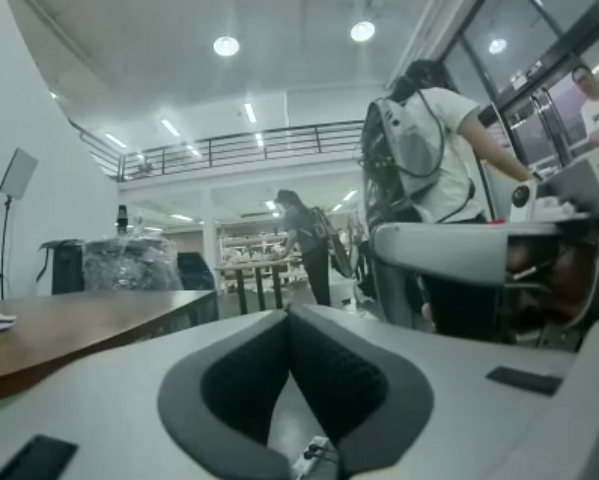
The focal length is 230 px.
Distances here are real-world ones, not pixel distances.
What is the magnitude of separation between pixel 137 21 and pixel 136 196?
4063 mm

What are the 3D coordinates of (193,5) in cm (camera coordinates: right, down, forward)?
(-216.5, -472.1, 284.0)

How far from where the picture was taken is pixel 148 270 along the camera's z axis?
56.01 inches

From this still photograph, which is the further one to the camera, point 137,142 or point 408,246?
point 137,142

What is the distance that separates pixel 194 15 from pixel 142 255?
522.5 cm

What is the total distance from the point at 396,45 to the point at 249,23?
3815mm

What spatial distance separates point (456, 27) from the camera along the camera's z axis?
2800 millimetres

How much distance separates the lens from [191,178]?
15.191ft

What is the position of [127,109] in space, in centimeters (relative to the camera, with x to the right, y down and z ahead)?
(-535.6, -385.4, 515.5)

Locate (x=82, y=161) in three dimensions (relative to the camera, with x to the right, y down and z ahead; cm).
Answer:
(-293.7, -92.8, 218.7)

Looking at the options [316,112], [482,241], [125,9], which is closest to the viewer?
[482,241]

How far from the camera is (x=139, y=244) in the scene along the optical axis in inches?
54.52

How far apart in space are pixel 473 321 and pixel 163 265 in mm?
1851

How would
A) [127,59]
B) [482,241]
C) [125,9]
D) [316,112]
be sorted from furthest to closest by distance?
1. [316,112]
2. [127,59]
3. [125,9]
4. [482,241]

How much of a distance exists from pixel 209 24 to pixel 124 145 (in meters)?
5.95

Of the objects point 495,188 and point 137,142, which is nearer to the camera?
point 495,188

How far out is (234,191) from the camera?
16.513 feet

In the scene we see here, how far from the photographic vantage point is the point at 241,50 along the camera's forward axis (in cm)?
424.8

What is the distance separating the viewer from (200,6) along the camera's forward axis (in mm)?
2919

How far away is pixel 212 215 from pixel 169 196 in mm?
1251

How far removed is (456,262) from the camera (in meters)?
0.10

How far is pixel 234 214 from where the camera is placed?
18.781 feet

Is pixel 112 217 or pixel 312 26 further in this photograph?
pixel 312 26
